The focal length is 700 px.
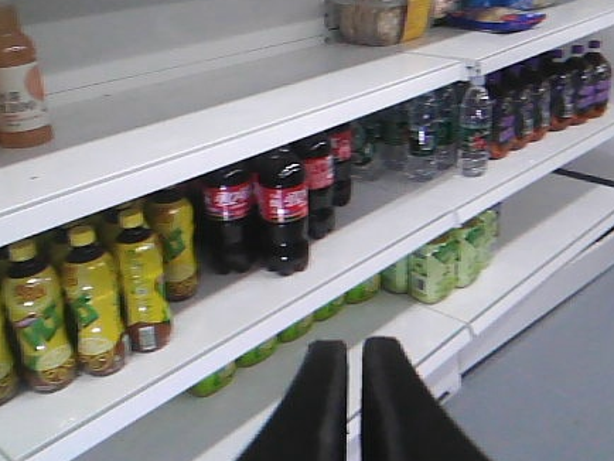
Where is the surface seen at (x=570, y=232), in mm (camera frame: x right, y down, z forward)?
(693, 6, 1813)

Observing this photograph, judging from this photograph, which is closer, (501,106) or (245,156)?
(245,156)

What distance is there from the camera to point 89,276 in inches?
35.98

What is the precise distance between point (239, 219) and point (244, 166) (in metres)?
0.089

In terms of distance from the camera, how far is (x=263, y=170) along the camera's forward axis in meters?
1.129

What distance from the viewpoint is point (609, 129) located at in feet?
5.893

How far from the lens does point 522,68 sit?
1658 millimetres

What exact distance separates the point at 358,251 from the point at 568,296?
0.824 m

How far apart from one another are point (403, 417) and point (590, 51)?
1.984 m

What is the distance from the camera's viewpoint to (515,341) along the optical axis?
168.5 centimetres

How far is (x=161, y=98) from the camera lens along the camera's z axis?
1.115 m

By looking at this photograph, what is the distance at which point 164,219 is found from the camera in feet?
3.425

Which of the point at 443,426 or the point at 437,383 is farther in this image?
the point at 437,383

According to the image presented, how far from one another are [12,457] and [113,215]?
1.056 feet

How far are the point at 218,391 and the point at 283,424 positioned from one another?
1.261 meters

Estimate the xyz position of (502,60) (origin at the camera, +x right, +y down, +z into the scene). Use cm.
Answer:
(37.2, -32.6, 131.4)

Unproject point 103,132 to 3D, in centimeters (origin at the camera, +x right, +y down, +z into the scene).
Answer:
(-27.6, -13.5, 97.6)

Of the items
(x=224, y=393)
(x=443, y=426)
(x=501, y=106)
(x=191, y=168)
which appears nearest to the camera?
(x=443, y=426)

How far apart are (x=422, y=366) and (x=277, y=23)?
0.731 meters

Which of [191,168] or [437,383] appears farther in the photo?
[437,383]

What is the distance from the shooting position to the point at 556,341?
1.676 m

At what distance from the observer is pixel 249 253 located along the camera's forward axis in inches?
46.75

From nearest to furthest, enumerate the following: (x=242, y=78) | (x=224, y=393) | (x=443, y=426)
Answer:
(x=443, y=426) < (x=242, y=78) < (x=224, y=393)
